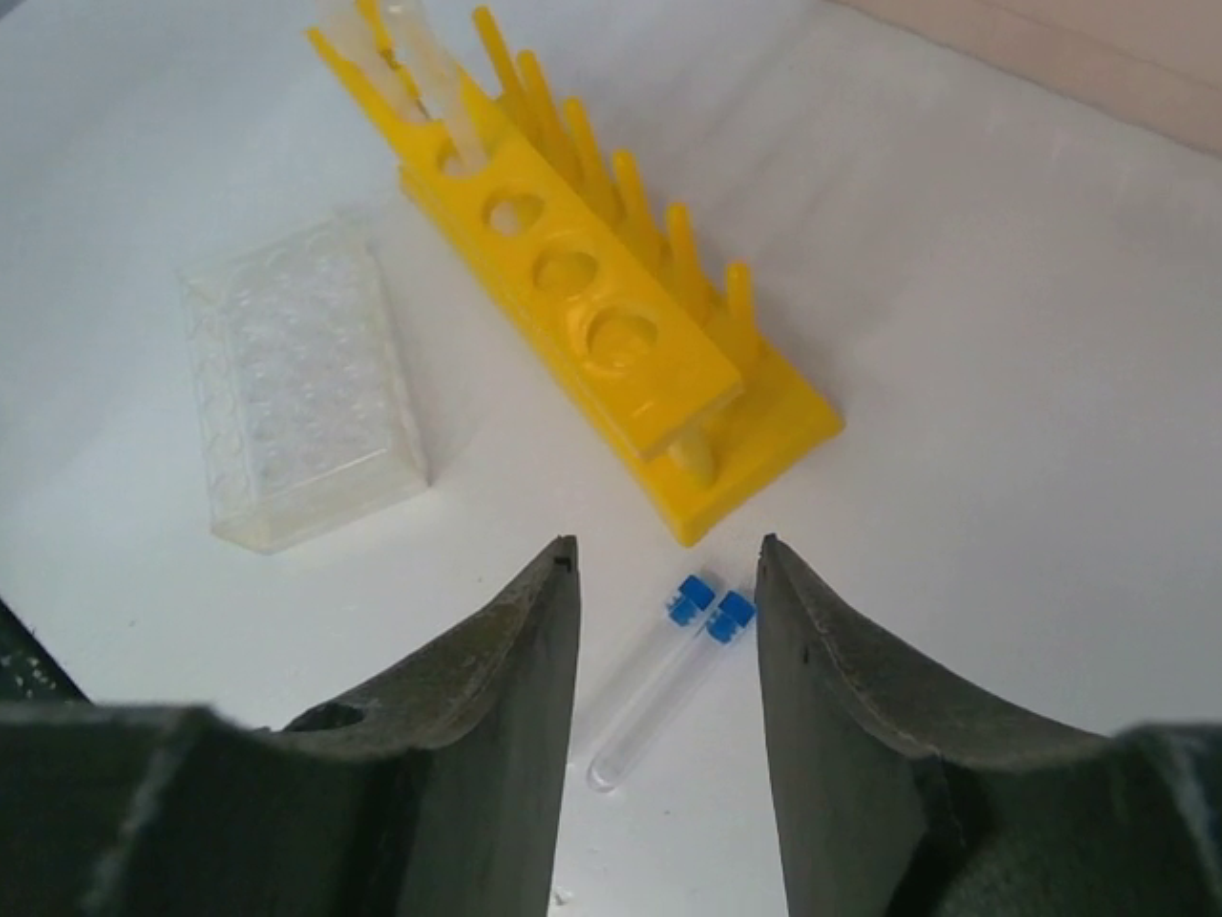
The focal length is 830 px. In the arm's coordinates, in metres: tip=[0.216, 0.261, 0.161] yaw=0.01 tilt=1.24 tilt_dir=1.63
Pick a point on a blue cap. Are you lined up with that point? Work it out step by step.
Blue cap: at (734, 612)
Spot straight below the gripper: (743, 654)
Gap right in the picture: about -0.003 m
Gap up in the picture: about 0.014 m
Picture right, in the arm's axes = (cos(yaw), sin(yaw)) = (cos(0.01), sin(0.01)) = (1.000, 0.010)
Picture up, in the arm's axes = (-sin(yaw), cos(yaw)) = (-0.010, 1.000)
Move = gap right * picture right + gap up * picture up = -0.003 * (1.000, 0.010) + 0.014 * (-0.010, 1.000) = (-0.003, 0.014) m
New position = tip + move = (0.216, 0.261) + (-0.003, 0.014) = (0.213, 0.275) m
Length of the move = sqrt((-0.003)^2 + 0.014^2) = 0.014 m
Lined up (within 0.02 m)? 0.014 < 0.02, so yes
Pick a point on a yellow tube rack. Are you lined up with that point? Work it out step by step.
Yellow tube rack: at (701, 405)
Spot straight below the gripper: (743, 654)
Gap right in the picture: about -0.003 m
Gap up in the picture: about 0.059 m
Picture right, in the arm's axes = (cos(yaw), sin(yaw)) = (cos(0.01), sin(0.01)) = (1.000, 0.010)
Picture up, in the arm's axes = (-sin(yaw), cos(yaw)) = (-0.010, 1.000)
Move = gap right * picture right + gap up * picture up = -0.003 * (1.000, 0.010) + 0.059 * (-0.010, 1.000) = (-0.004, 0.059) m
New position = tip + move = (0.216, 0.261) + (-0.004, 0.059) = (0.212, 0.320) m
Length of the move = sqrt((-0.004)^2 + 0.059^2) = 0.059 m
Lined up (within 0.02 m)? 0.059 >= 0.02, so no
